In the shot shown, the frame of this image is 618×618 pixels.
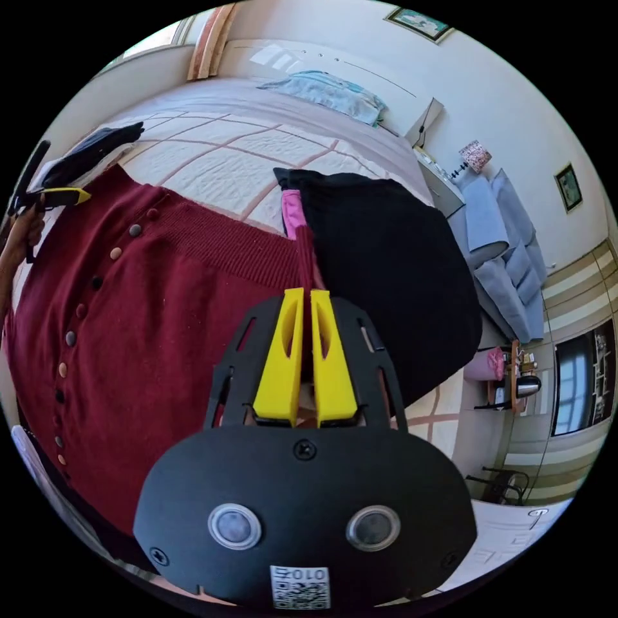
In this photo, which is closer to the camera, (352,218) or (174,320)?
(174,320)

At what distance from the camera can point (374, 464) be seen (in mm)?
40

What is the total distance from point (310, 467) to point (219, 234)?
8.87 inches

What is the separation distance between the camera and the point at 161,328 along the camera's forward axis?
13.9 cm

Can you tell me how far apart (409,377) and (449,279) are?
15.8 cm

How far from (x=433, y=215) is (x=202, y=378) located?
1.314 ft

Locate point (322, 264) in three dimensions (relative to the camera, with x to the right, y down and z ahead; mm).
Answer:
(15, -55, 189)

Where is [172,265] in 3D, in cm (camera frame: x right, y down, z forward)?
(-14.4, -5.3, 15.5)

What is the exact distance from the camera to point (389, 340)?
17.1cm

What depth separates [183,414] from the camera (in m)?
0.124

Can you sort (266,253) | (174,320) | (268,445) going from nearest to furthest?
1. (268,445)
2. (174,320)
3. (266,253)

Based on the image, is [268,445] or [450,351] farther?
[450,351]

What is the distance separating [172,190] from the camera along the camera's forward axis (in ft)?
0.579

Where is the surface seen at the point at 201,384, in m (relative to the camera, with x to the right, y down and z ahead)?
(-0.096, 0.062, 0.138)

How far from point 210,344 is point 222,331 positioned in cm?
1.6

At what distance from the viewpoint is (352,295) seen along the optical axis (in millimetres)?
182

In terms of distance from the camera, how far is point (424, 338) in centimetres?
17.7

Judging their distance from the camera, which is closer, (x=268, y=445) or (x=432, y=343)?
(x=268, y=445)

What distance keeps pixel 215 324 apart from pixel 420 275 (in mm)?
237

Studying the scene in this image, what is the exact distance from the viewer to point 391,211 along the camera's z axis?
22.2 centimetres

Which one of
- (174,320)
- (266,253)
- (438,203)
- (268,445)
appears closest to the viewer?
(268,445)

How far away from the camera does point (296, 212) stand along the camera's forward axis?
212 millimetres

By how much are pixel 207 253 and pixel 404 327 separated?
0.229 meters
